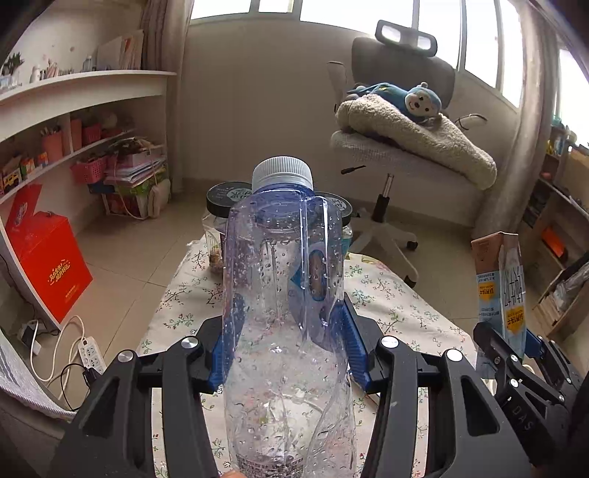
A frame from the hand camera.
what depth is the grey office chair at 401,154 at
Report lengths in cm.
54.0 cm
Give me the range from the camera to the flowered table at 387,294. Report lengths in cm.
43.4 cm
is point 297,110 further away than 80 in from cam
no
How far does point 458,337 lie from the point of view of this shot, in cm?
34.7 cm
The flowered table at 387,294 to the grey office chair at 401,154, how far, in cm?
38.3 cm
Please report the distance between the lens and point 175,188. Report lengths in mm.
1155 mm
